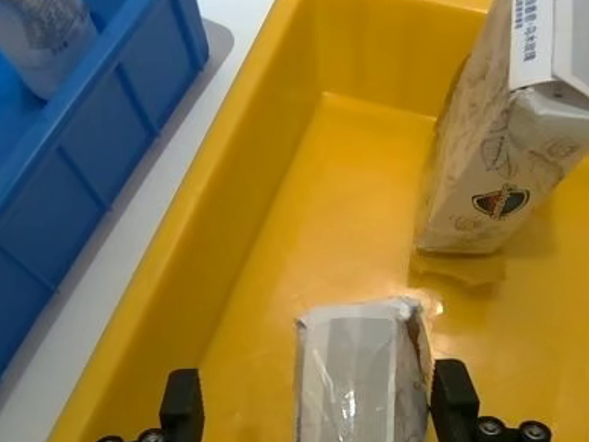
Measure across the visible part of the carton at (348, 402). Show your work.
Physical size ≈ 3.3 cm
Opposite edges: (298, 401), (427, 405)
Size in the image = √((427 - 298)² + (405 - 401)²) = 129 px
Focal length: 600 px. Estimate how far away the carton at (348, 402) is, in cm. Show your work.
Distance from the camera = focal length · physical size / size in the image = 600 · 3.3 / 129 = 15.3 cm
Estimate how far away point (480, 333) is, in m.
0.25
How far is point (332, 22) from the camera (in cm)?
25.5
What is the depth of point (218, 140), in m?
0.21
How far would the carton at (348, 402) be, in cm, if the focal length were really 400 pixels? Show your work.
Distance from the camera = focal length · physical size / size in the image = 400 · 3.3 / 129 = 10.2 cm
